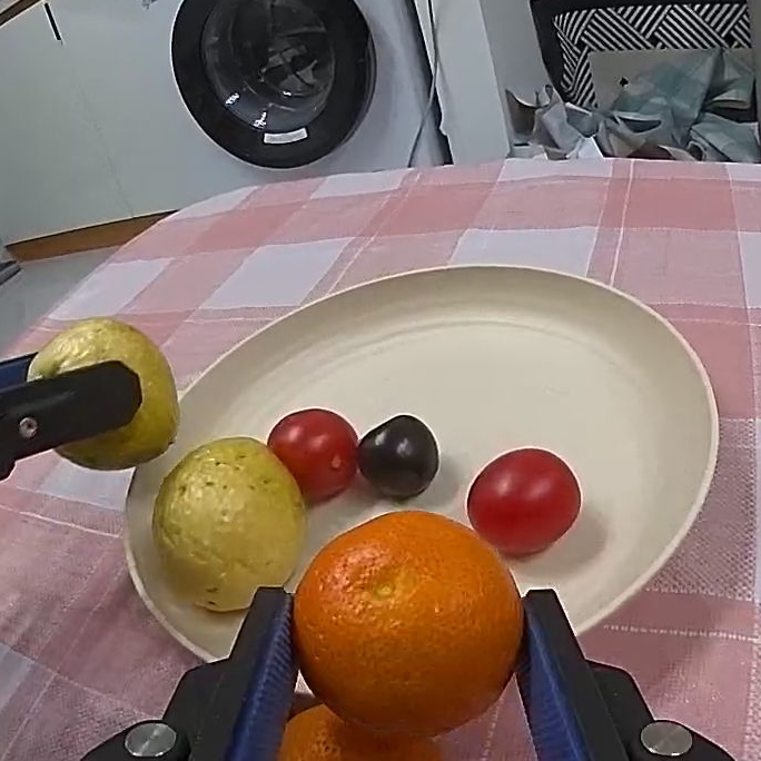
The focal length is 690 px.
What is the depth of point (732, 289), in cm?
27.7
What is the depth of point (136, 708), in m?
0.19
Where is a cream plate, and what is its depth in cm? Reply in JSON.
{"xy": [505, 361], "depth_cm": 26.3}
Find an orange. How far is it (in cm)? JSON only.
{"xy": [406, 611], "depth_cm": 10.5}
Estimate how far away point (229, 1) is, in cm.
116.0
